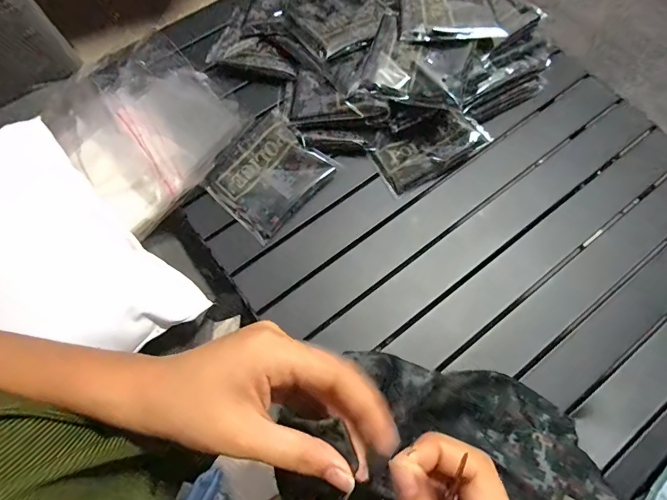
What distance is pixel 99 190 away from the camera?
500 millimetres

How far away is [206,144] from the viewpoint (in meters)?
0.494

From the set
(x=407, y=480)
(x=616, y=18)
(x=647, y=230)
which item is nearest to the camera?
(x=407, y=480)

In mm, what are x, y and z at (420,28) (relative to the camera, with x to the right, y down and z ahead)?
(109, -277, 487)

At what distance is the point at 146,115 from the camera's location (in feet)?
1.678

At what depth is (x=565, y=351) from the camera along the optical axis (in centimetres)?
44.3

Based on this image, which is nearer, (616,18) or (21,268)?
(21,268)

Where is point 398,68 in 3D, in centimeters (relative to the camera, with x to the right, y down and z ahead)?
(8.0, -22.5, 48.2)

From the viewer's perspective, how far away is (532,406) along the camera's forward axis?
410mm

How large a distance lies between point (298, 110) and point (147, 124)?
0.197 m

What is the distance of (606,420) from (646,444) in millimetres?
41

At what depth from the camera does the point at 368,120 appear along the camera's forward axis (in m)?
0.499

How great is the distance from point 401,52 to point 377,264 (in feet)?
0.876

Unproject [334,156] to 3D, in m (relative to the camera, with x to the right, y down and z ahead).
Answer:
(0.002, -0.125, 0.522)

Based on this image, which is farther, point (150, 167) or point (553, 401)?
point (150, 167)

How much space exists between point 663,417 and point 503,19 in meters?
0.505

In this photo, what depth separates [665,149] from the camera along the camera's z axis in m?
0.532

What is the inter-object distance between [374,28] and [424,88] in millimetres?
117

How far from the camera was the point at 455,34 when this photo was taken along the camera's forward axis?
0.480 metres

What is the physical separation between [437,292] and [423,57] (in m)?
0.295

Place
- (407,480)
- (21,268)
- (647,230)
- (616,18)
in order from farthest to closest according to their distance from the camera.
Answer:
(616,18), (647,230), (21,268), (407,480)

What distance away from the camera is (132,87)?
0.530 metres
